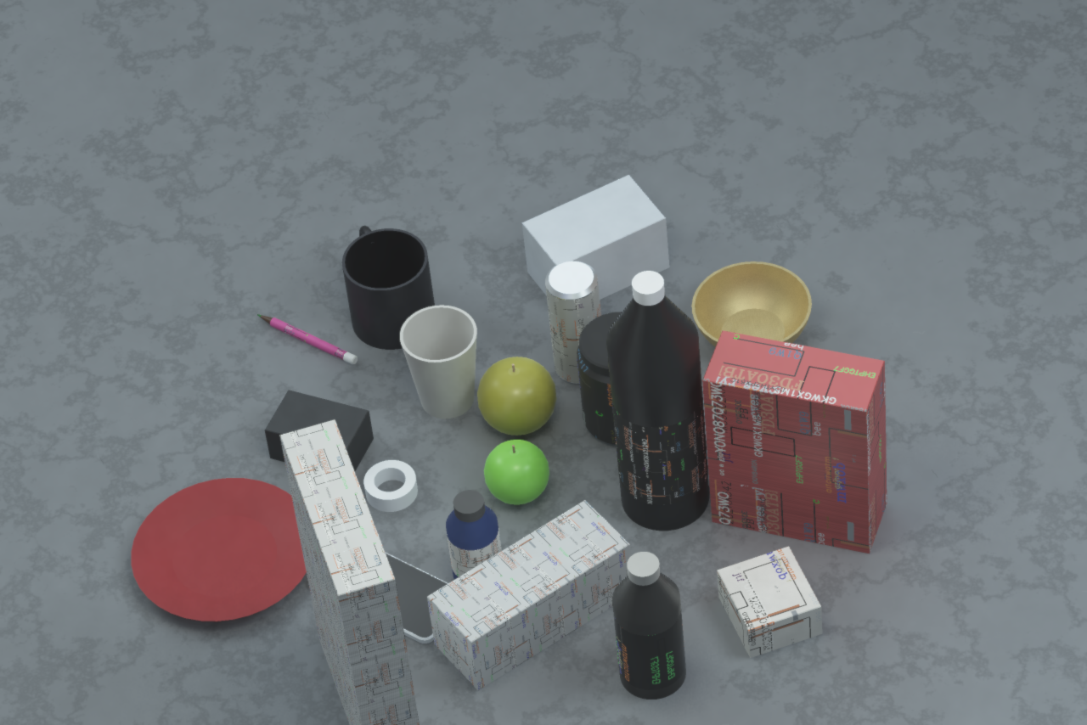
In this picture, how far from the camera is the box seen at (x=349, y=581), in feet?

11.0ft.

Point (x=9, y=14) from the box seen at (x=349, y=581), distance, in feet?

4.1ft.

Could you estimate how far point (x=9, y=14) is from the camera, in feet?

14.2ft.

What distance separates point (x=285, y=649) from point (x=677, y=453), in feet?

1.4ft.

